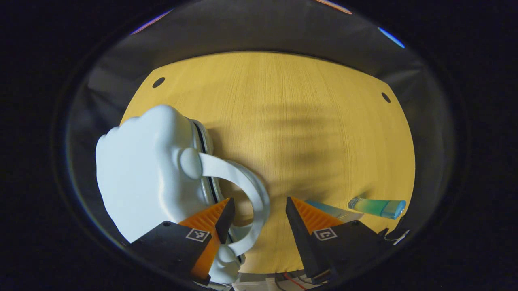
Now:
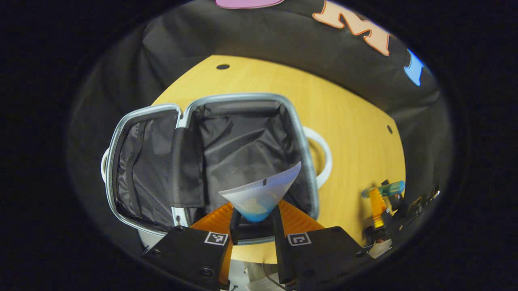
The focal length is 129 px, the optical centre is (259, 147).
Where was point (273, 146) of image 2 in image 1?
hidden
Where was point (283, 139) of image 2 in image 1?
hidden
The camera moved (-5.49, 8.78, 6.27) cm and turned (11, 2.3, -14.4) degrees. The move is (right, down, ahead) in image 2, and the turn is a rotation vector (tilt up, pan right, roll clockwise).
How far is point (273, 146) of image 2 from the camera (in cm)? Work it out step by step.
Match in image 1: hidden, so can't triangulate
Estimated depth ≈ 27.2 cm
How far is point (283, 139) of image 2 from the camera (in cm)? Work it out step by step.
Match in image 1: hidden, so can't triangulate
Estimated depth ≈ 27.3 cm
